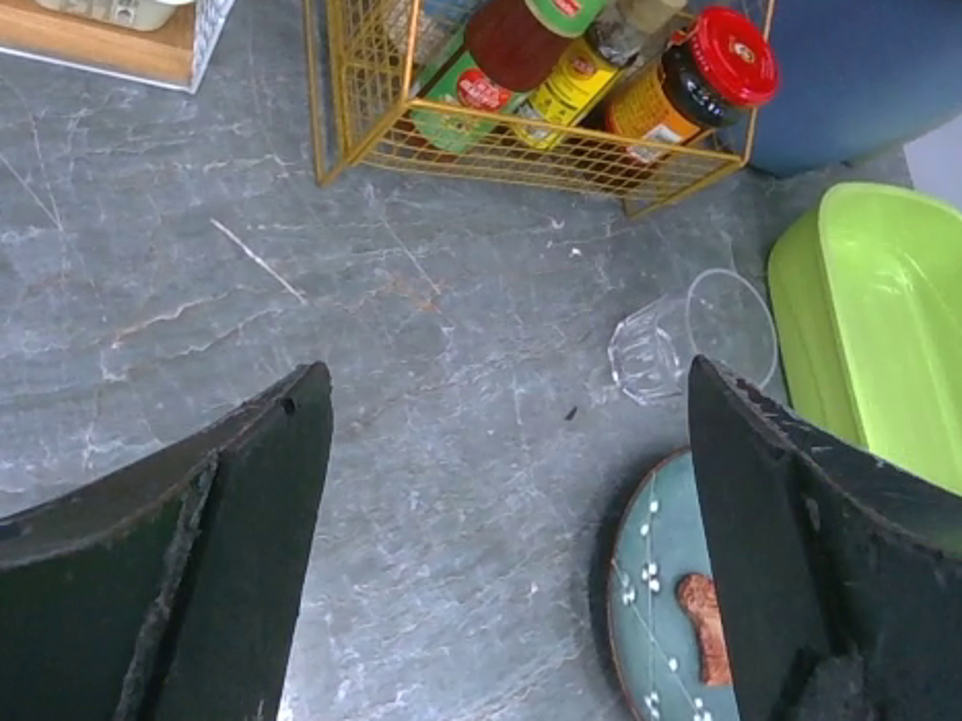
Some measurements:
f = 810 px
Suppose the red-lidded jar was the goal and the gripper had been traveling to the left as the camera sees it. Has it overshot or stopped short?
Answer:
Overshot.
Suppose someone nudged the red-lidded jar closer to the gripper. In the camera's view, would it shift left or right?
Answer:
Left.
